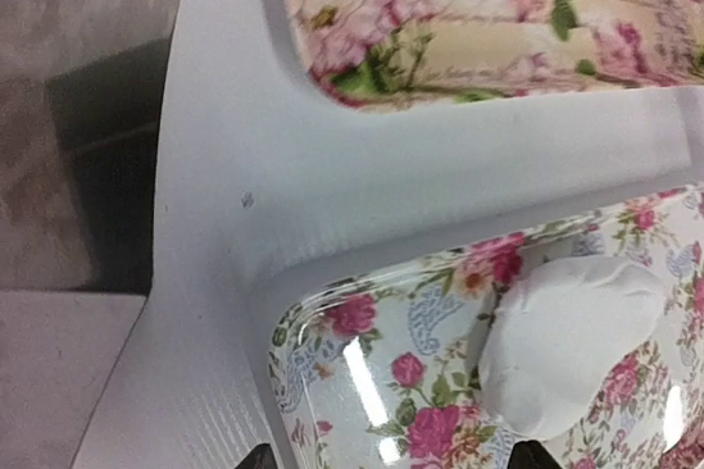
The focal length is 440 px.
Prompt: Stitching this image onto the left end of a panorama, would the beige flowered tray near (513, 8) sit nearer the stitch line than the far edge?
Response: Yes

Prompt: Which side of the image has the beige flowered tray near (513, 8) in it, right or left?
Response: Right

